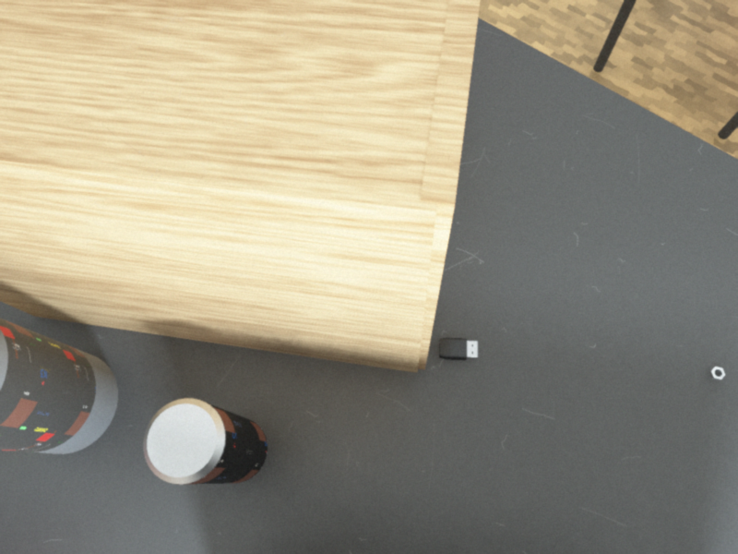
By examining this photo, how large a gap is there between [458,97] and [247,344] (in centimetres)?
35.2

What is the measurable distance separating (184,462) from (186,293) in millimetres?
106

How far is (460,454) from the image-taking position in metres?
0.495

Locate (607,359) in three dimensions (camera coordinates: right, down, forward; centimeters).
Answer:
(20.4, 7.1, 51.3)

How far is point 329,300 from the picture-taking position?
34.0cm

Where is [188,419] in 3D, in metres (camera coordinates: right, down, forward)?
(-0.115, 0.091, 0.384)

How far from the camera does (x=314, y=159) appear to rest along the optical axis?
0.217m

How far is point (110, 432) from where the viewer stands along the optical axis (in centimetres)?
51.7

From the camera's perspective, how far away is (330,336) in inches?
17.04

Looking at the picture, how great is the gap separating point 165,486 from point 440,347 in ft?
0.846

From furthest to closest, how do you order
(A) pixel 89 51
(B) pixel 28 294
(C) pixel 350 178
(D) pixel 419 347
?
(B) pixel 28 294
(D) pixel 419 347
(A) pixel 89 51
(C) pixel 350 178

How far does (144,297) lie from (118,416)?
0.168 metres

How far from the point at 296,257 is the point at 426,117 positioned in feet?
0.305

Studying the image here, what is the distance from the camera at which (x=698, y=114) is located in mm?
1646

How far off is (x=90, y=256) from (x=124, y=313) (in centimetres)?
15.3

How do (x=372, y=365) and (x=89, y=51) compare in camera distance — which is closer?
(x=89, y=51)

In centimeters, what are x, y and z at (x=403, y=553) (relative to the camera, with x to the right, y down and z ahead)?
(2.7, 21.8, 47.4)

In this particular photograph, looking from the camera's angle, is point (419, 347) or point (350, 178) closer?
point (350, 178)

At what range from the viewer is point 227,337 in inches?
19.77

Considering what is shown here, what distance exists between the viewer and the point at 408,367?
0.500 metres

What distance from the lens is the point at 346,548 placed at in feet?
1.566

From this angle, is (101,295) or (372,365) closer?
(101,295)

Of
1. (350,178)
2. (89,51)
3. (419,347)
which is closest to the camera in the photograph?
(350,178)
